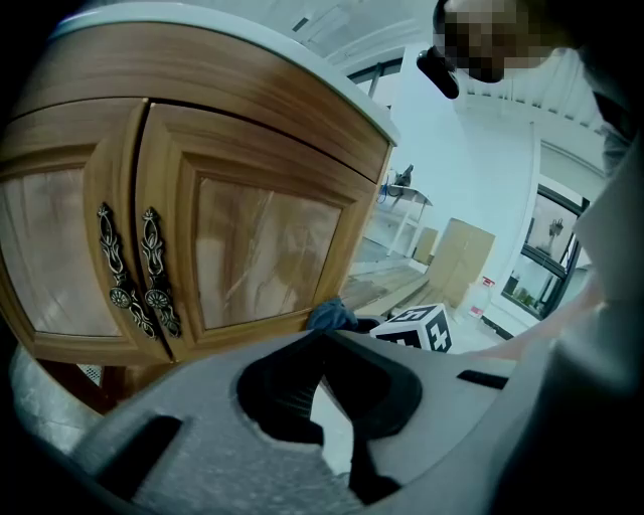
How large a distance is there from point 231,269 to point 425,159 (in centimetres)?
274.9

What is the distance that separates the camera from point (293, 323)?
0.24 m

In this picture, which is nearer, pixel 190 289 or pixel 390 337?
pixel 190 289

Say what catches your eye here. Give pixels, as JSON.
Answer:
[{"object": "wooden vanity cabinet", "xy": [253, 112]}]

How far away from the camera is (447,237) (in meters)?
1.64

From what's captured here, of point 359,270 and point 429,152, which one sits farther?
point 429,152

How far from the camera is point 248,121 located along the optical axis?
0.309ft

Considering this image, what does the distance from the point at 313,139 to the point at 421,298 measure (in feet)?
5.17

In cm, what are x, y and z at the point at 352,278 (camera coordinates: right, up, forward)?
(22.7, -16.8, 104.4)

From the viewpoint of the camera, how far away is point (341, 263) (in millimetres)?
250

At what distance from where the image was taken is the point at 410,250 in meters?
1.91

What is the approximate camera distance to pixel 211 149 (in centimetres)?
8.9

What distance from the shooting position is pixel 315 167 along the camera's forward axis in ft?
0.49

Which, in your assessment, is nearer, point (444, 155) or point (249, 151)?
point (249, 151)

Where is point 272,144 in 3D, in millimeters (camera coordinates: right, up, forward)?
(-43, 99, 115)

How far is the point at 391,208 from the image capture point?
2059mm

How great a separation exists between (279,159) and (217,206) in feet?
0.23

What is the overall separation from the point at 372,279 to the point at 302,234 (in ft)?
3.48
